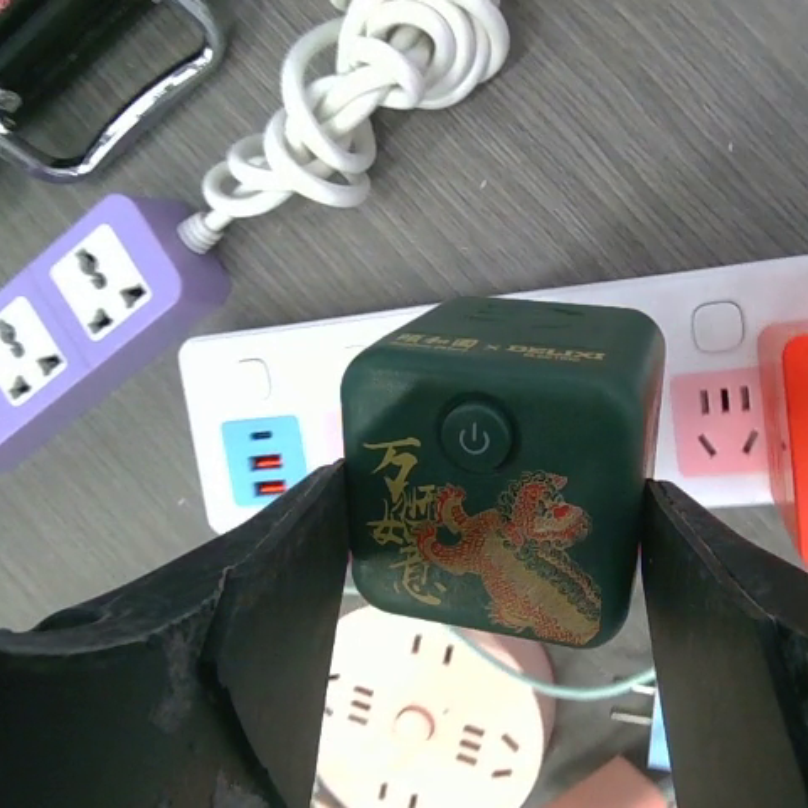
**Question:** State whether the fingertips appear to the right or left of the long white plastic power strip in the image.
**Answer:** Right.

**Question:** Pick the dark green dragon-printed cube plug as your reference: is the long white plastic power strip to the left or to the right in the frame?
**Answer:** Left.

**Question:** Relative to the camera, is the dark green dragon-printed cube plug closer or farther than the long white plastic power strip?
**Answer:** Closer.

